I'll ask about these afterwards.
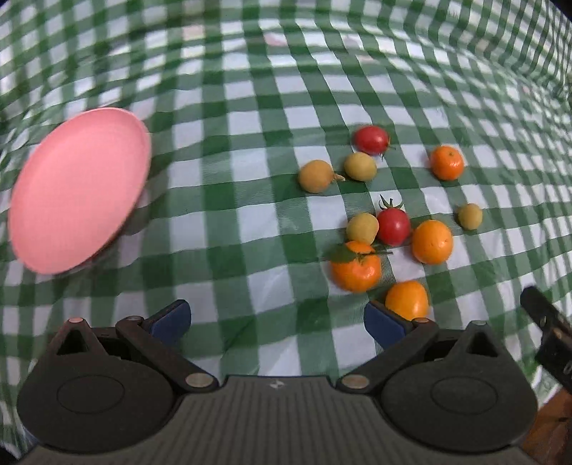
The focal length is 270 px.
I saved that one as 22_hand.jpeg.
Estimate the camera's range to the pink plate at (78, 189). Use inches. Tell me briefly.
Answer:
Maybe 8.8 inches.
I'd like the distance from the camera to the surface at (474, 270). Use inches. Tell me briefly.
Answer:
About 8.2 inches from the camera.
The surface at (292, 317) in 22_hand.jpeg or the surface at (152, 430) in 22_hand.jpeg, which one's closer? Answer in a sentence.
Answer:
The surface at (152, 430) in 22_hand.jpeg is in front.
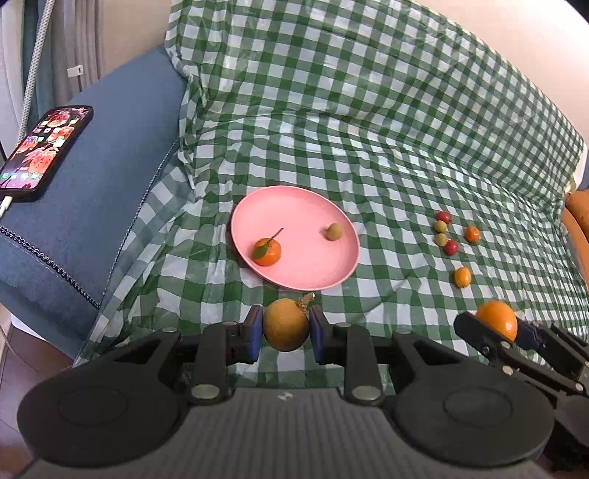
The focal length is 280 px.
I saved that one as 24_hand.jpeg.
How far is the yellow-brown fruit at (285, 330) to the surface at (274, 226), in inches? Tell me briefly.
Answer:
Just about 12.2 inches.
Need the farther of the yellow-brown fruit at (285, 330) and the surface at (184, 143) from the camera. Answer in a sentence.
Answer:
The surface at (184, 143) is further away.
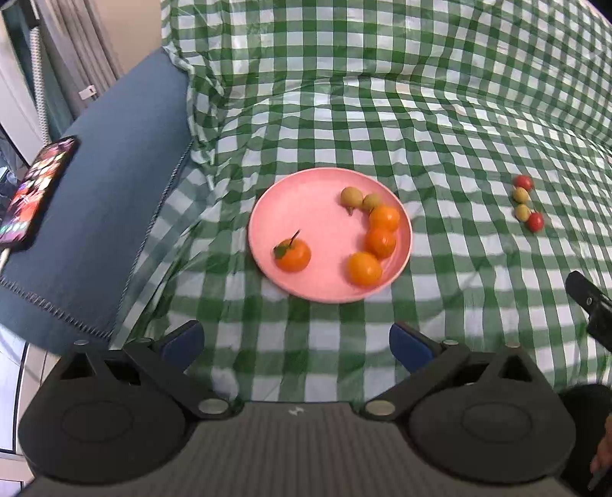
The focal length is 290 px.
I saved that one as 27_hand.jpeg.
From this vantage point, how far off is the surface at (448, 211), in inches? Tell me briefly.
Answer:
14.4 inches from the camera.
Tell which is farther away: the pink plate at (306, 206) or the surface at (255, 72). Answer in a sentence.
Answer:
The surface at (255, 72) is the farther one.
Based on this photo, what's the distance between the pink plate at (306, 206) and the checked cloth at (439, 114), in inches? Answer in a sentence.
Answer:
It comes to 14.7 inches.
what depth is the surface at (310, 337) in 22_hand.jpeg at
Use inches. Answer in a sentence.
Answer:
The surface at (310, 337) in 22_hand.jpeg sits about 7.3 inches away.
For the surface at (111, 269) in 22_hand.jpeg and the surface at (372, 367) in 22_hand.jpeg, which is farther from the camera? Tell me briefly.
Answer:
the surface at (111, 269) in 22_hand.jpeg
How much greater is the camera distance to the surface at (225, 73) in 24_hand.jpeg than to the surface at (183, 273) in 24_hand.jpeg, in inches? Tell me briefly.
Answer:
Close to 7.4 inches.
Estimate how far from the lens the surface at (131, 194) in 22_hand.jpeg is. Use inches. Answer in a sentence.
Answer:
I'd estimate 8.4 inches.
